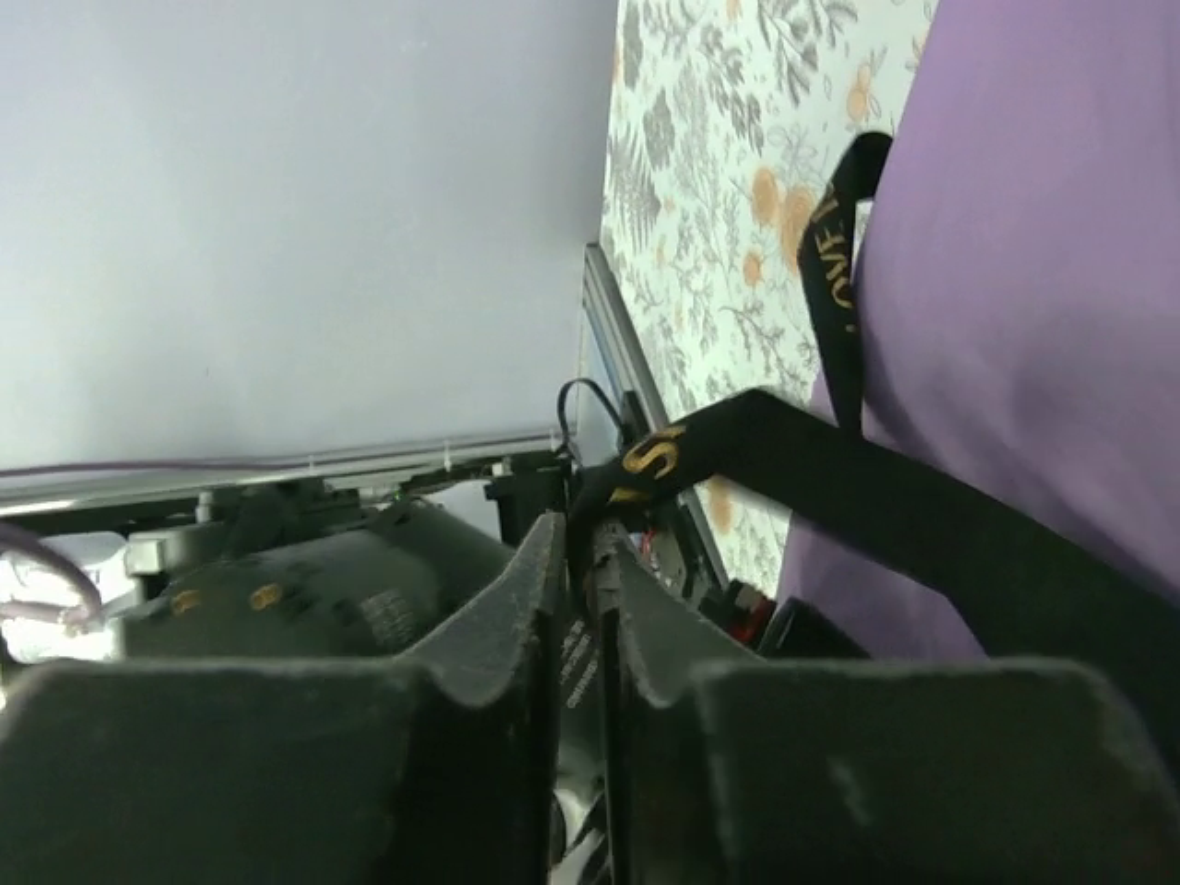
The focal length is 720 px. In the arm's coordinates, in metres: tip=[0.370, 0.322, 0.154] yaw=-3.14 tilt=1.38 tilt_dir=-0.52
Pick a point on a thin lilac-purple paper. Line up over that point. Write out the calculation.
Thin lilac-purple paper: pixel (1022, 257)
Spot straight below the gripper: (965, 485)
Offset right in the image: about 0.002 m
Offset up in the image: about 0.053 m
Image right, in the arm's axes = (cos(yaw), sin(yaw)) = (cos(-3.14), sin(-3.14)) = (-1.000, -0.002)
Image up, in the arm's axes = (-sin(yaw), cos(yaw)) = (0.002, -1.000)
Move = offset right * image right + offset up * image up = 0.002 * (-1.000, -0.002) + 0.053 * (0.002, -1.000) = (-0.002, -0.053) m
Goal = tip + move = (0.370, 0.322) + (-0.002, -0.053) = (0.368, 0.269) m
Distance to move = sqrt((-0.002)^2 + (-0.053)^2) = 0.053 m
Lined up to begin with (within 0.02 m)? 0.053 >= 0.02, so no
